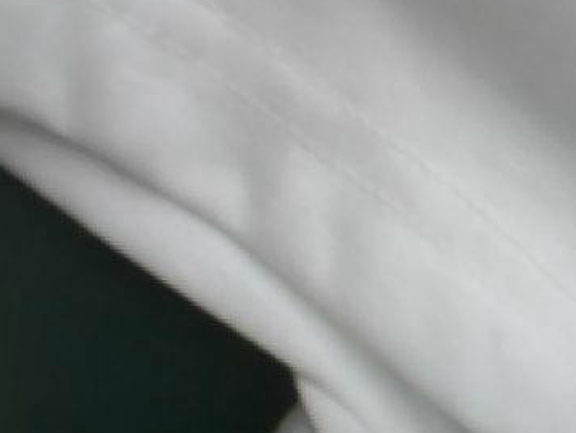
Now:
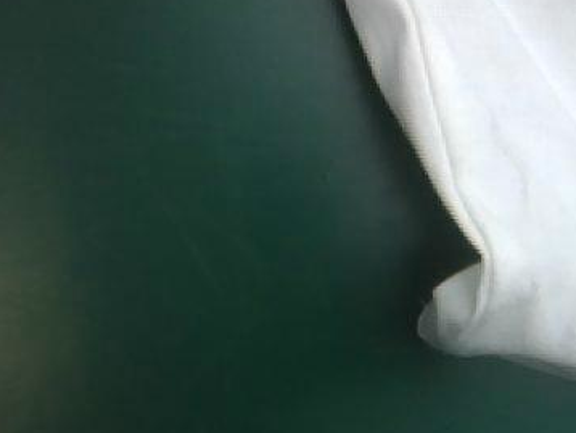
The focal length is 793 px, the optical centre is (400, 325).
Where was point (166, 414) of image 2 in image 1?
out of view
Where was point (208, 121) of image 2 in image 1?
out of view
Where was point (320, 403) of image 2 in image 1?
out of view
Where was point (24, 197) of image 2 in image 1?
out of view
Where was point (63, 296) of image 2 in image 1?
out of view
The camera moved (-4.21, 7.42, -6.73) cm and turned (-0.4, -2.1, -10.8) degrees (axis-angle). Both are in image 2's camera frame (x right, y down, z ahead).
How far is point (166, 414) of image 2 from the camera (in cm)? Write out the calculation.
Same point in image 1: out of view, so can't triangulate
Depth by eye ~ 19.4 cm
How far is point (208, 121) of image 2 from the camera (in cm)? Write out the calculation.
Same point in image 1: out of view, so can't triangulate
Depth by eye ~ 18.1 cm
